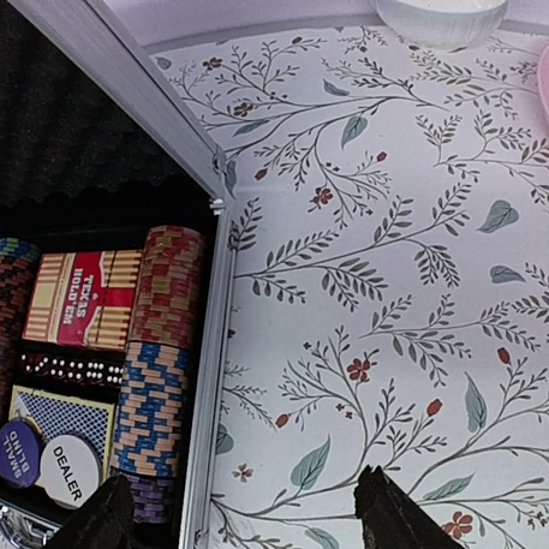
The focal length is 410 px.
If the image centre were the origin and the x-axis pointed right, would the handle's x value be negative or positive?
Negative
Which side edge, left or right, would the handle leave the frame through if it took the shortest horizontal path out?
Left
